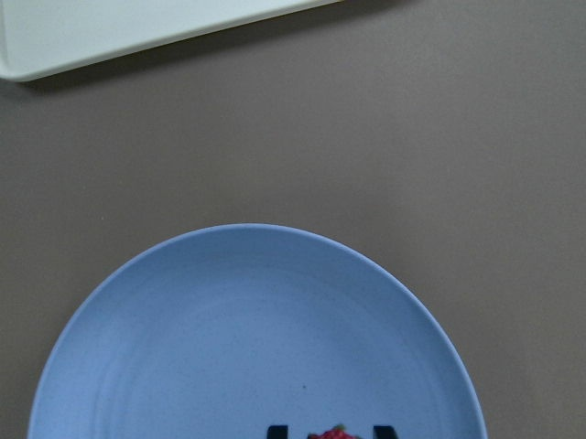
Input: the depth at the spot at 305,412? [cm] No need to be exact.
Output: Roughly 22 cm.
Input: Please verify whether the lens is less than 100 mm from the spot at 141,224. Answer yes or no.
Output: No.
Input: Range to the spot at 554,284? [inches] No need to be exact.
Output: Somewhere near 9 in.
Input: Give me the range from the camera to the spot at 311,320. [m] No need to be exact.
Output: About 0.23 m.
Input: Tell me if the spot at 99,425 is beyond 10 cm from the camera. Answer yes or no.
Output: Yes.
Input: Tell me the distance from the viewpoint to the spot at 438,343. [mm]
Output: Its depth is about 208 mm.
